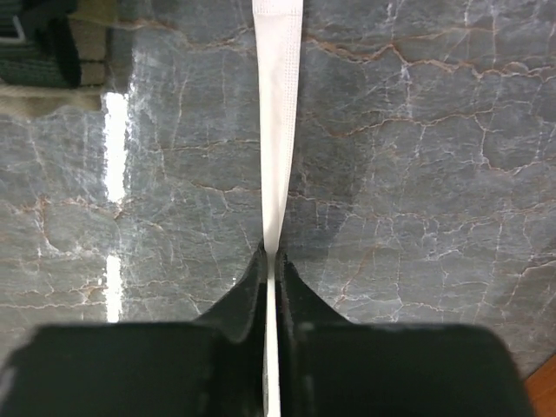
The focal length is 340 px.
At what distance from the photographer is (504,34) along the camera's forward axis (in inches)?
4.19

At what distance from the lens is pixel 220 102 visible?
116 millimetres

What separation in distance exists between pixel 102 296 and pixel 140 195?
0.208 ft

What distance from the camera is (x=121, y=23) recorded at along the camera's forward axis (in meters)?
0.10

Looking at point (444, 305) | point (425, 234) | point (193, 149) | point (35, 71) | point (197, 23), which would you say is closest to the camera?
point (35, 71)

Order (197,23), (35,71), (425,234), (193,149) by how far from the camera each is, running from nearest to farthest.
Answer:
(35,71) → (197,23) → (193,149) → (425,234)

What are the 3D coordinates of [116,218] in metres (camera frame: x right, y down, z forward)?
(-0.066, 0.004, 0.140)

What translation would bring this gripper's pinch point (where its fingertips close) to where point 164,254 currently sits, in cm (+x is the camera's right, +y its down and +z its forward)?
(-4.8, -0.1, 0.1)

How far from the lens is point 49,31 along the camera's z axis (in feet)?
0.22

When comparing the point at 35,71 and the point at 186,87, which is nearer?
the point at 35,71

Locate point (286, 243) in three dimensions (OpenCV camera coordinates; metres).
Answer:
(0.004, 0.015, 0.148)

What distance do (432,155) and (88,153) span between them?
0.13 m

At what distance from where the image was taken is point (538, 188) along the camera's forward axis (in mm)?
137

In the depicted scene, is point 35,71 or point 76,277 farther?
point 76,277

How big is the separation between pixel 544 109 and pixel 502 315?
0.11 metres

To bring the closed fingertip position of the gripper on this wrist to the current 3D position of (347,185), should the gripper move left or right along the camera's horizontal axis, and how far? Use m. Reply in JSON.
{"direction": "right", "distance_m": 0.030}

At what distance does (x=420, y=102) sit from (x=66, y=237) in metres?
0.15

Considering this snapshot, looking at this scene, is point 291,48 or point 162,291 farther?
point 162,291

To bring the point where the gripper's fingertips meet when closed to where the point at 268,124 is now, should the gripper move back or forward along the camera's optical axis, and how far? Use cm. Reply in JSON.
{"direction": "back", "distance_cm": 3.0}

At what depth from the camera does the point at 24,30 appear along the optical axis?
0.06m

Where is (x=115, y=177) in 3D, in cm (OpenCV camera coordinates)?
(-6.2, -1.2, 13.0)

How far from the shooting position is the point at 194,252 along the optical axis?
0.15 m

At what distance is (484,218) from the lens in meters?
0.14

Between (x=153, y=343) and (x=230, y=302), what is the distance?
5.7 cm

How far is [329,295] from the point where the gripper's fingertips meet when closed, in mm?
39

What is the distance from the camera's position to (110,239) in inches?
5.71

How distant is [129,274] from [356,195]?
0.11 m
